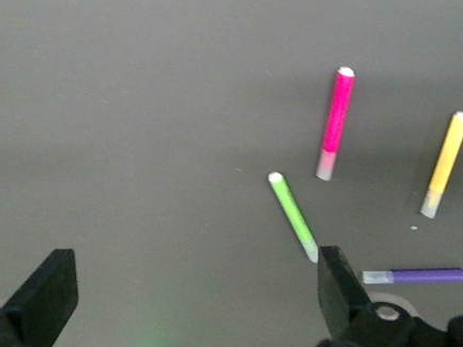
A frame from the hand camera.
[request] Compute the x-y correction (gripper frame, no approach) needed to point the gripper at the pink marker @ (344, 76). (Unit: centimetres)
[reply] 13.9 cm to the right and 8.2 cm up
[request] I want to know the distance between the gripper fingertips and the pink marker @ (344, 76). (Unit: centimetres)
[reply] 33.4 cm
